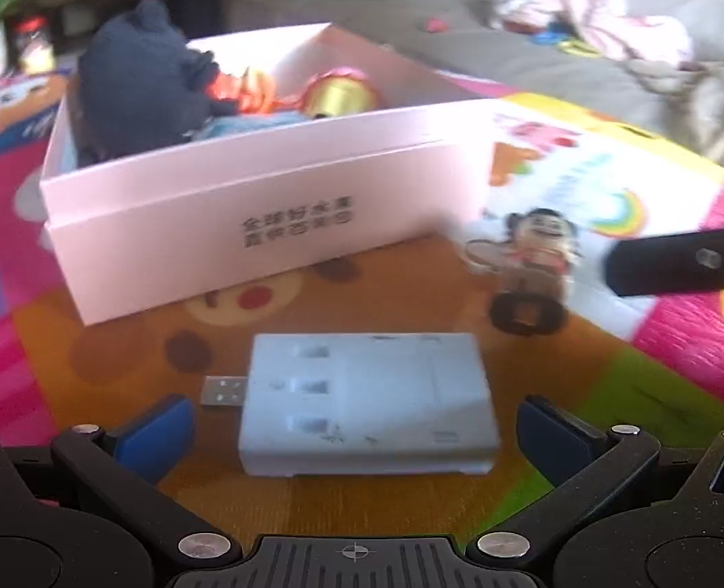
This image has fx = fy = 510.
Q1. What's the z-distance of pixel column 374, row 208 from the camera, in cm?
A1. 22.2

Q2. distance camera the pink box @ column 270, row 229
Give it in cm.
A2. 20.4

Q3. Which has the larger depth value, the white charger block @ column 365, row 405 or pixel column 467, row 295?
A3. pixel column 467, row 295

Q4. Please tell me whether the figurine @ column 534, row 262 or pixel column 280, row 24 is farther from the camera.
A4. pixel column 280, row 24

Q5. How far is pixel column 210, row 282 to the figurine @ column 534, row 262, in cm?
A5. 13.3

Q6. how far between the white charger block @ column 365, row 405 and the pink box @ column 270, row 229
Give it in cm.
A6. 9.2

Q7. Out of pixel column 179, row 59 and pixel column 405, row 494, which is closer in?
A7. pixel column 405, row 494

Q8. How much farther from the viewer is pixel column 210, row 282 than pixel column 467, row 528, in cm?
A8. 7.2

